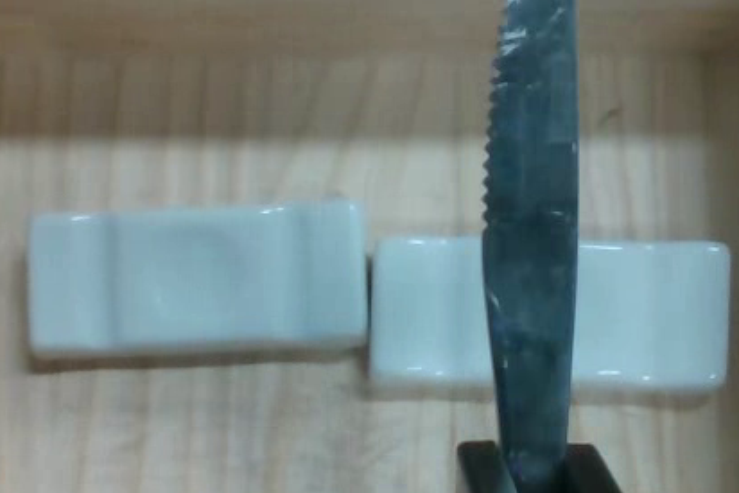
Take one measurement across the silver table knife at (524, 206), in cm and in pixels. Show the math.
Physical size ≈ 1.4 cm
Endpoints: (486, 206), (578, 206)
Size in the image = 578 - 486 = 92 px
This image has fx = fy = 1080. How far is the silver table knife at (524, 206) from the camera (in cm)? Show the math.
Depth = focal length · physical size / size in the image = 1080 · 1.4 / 92 = 16.4 cm
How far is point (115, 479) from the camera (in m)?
0.341
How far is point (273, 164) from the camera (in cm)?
36.1
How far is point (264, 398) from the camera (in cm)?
34.4
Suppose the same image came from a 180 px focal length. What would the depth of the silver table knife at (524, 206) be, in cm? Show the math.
Depth = focal length · physical size / size in the image = 180 · 1.4 / 92 = 2.7 cm
